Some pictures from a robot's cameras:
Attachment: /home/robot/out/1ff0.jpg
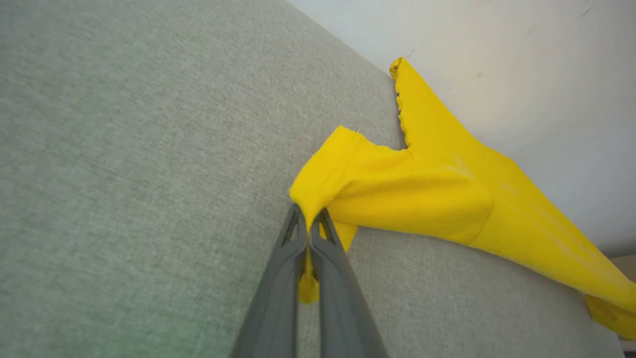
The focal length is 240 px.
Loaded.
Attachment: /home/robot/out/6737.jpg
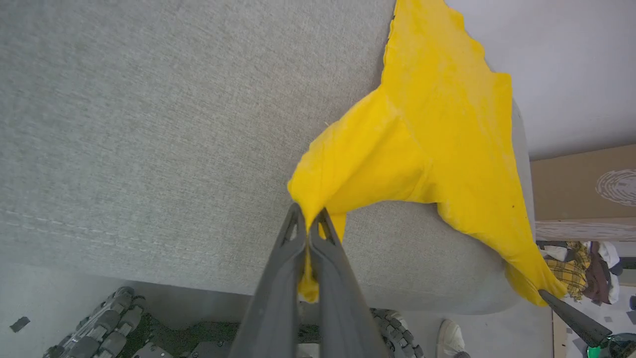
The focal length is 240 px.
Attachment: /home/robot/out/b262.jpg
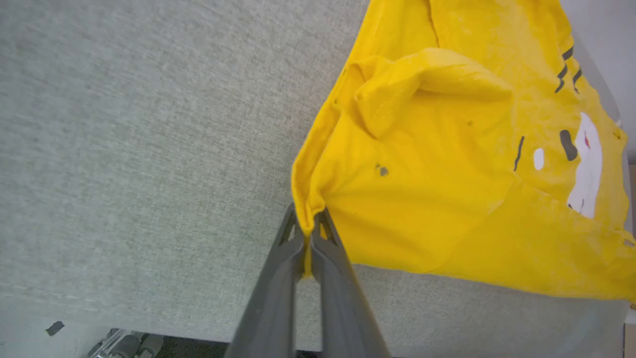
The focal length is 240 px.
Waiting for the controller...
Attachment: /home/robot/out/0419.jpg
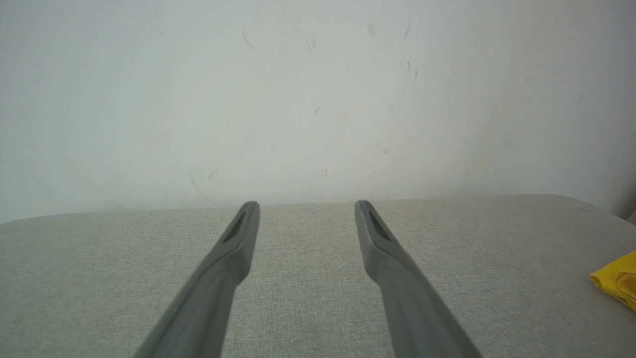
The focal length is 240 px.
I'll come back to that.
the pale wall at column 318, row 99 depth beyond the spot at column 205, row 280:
383 mm
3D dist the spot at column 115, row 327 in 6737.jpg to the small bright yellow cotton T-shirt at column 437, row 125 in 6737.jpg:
420 mm
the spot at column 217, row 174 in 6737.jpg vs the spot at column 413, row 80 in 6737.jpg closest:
the spot at column 217, row 174 in 6737.jpg
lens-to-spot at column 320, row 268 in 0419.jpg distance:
255 mm
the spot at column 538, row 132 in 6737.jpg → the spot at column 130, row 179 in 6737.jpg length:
1205 mm
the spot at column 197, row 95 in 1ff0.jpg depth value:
141 mm
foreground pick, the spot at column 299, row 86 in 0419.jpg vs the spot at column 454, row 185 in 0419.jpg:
the spot at column 299, row 86 in 0419.jpg
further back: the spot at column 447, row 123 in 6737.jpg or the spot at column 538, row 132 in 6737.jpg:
the spot at column 538, row 132 in 6737.jpg
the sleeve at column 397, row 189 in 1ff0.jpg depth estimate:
155 mm
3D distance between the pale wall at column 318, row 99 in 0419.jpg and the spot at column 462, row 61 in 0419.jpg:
285 mm
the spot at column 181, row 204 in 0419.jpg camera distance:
504 mm
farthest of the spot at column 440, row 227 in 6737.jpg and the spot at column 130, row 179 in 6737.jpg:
the spot at column 440, row 227 in 6737.jpg
